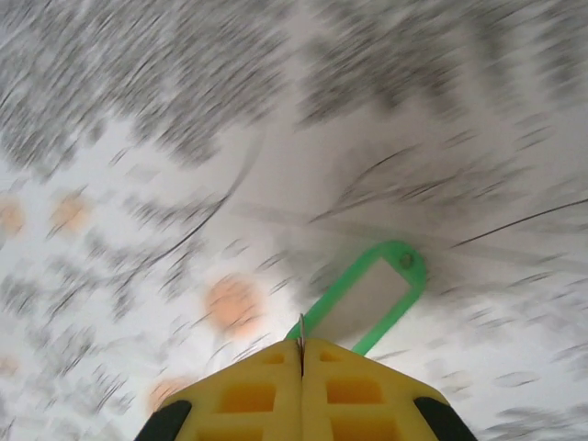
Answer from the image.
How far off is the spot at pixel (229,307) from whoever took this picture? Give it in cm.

12.2 cm

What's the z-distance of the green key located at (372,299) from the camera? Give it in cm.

10.5 cm

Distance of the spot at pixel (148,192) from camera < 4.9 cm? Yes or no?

no

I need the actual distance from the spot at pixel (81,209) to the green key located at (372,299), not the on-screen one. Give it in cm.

10.4 cm

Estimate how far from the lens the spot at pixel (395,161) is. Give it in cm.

9.7 cm

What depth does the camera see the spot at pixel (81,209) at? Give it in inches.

5.0 in

